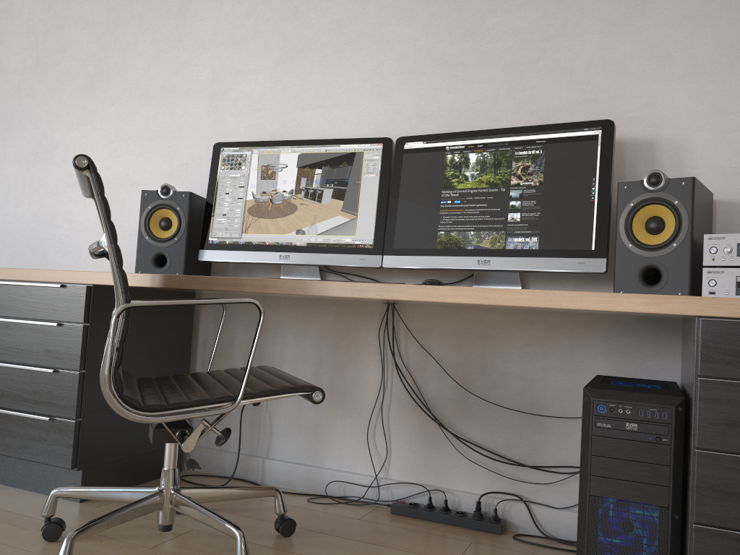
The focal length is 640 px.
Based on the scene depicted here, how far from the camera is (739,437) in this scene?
1.32m

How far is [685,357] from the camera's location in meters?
1.68

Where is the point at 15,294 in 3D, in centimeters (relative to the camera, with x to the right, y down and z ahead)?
(-122, 6, 220)

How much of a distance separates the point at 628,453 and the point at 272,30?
2.04 meters

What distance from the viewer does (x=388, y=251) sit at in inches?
85.0

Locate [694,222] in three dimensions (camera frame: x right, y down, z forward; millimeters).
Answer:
(844, -142, 1668)

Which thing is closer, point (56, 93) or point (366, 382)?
point (366, 382)

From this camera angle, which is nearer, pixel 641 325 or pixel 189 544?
pixel 189 544

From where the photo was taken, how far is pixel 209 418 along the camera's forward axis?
2.56m

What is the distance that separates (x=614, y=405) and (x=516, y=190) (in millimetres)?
780

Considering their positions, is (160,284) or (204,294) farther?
(204,294)

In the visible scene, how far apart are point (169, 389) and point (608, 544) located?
3.70 feet

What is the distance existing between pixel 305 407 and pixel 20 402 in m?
0.96

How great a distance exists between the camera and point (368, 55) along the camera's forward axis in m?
2.40

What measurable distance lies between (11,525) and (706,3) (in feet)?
8.44

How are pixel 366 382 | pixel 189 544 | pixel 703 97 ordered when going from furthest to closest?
pixel 366 382 → pixel 703 97 → pixel 189 544

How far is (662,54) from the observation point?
6.54ft

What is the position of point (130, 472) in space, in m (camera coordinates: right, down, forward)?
(-0.85, 0.69, 2.27)

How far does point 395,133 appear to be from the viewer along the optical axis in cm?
233

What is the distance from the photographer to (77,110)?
2.97 metres

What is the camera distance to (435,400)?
2.20 meters

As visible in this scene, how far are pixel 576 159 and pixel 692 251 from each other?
442mm

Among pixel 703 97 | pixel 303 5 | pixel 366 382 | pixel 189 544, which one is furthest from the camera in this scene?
pixel 303 5
